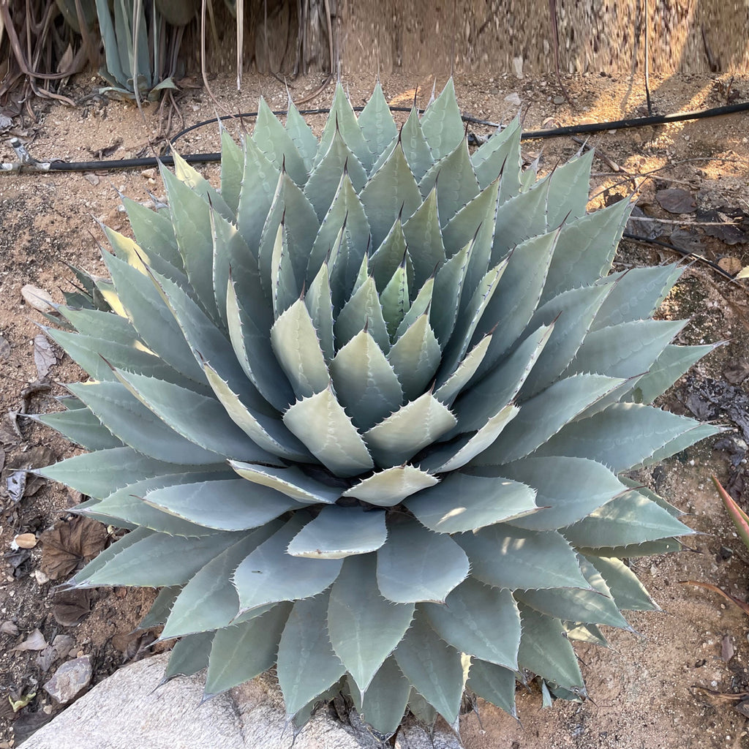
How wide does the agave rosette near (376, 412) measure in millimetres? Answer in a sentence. I'd estimate 636 mm.
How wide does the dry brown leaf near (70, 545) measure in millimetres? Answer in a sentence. I'd estimate 60 mm.
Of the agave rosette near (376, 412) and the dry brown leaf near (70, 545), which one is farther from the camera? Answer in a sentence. The dry brown leaf is deeper.
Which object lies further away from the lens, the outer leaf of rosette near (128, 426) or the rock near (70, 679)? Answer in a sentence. The rock is further.
